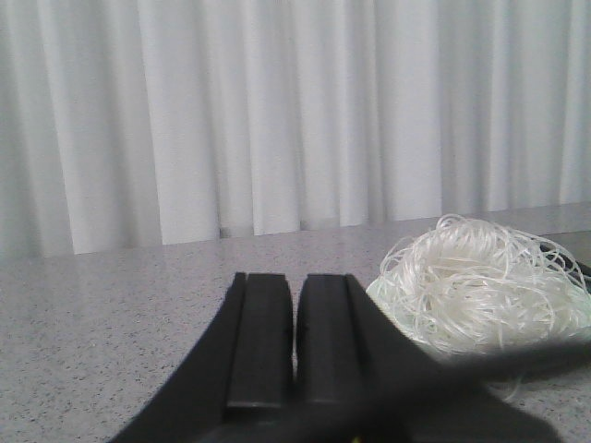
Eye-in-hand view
Tell me which of the spot at (426, 346) and the spot at (221, 60) sits nearer to the lens. Return JSON. -> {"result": "spot at (426, 346)"}
Which object has the greater depth, the spot at (178, 169) or the spot at (545, 340)? Return JSON. -> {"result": "spot at (178, 169)"}
Tell me the distance between the camera and the spot at (541, 70). I need it in centimeters. Return JSON. -> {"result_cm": 77.4}
Which is farther out, the spot at (73, 364) or the spot at (76, 23)? Return JSON. -> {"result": "spot at (76, 23)"}
Find the distance between the spot at (73, 364) and the spot at (426, 346). I need it in centimeters. Return JSON. -> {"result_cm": 27.9}
